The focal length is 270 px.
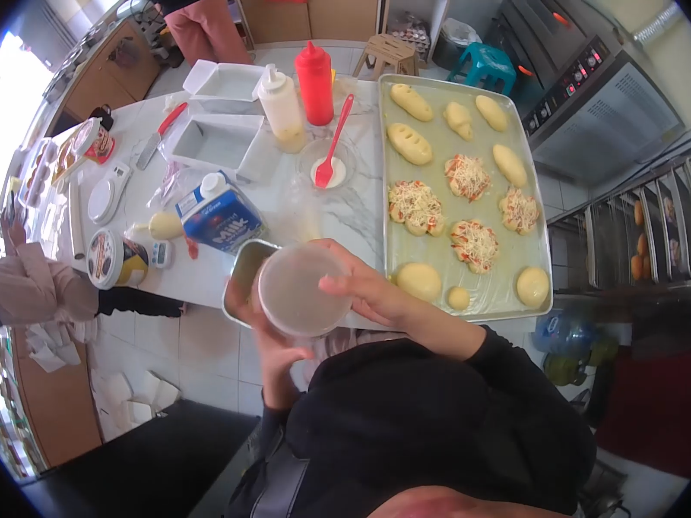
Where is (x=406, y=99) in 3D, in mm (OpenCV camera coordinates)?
(140, -368, 520)

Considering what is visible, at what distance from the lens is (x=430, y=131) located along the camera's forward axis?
55.4 cm

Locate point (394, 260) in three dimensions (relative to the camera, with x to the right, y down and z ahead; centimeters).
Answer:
(9.7, 0.2, 52.1)

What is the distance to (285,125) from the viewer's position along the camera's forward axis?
17.08 inches

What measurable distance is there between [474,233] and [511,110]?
1.378 ft

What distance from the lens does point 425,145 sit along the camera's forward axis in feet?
1.673

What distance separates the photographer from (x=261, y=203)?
0.536 m

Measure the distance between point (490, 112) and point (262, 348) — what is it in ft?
2.356

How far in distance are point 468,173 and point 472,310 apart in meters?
0.286

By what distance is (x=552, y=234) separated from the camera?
1.238 m

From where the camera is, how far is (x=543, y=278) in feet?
1.541

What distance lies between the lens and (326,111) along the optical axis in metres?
0.520

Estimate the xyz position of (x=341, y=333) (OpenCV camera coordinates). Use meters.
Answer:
(-0.008, 0.156, 0.545)

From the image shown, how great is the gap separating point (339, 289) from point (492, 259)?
1.315 feet

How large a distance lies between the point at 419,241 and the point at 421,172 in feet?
0.514

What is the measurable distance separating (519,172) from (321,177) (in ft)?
1.526

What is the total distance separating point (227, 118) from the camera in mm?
482

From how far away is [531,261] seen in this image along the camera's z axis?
50.4 cm
